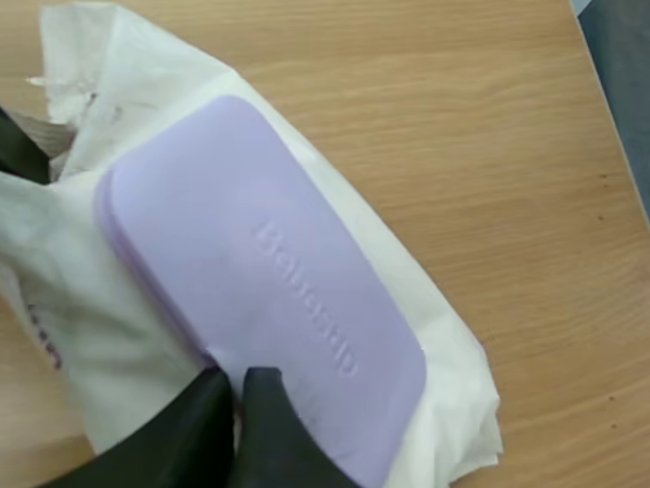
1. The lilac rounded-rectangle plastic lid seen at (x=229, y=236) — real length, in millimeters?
102 mm
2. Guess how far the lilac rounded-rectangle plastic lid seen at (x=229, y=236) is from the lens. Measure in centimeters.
12.9 cm
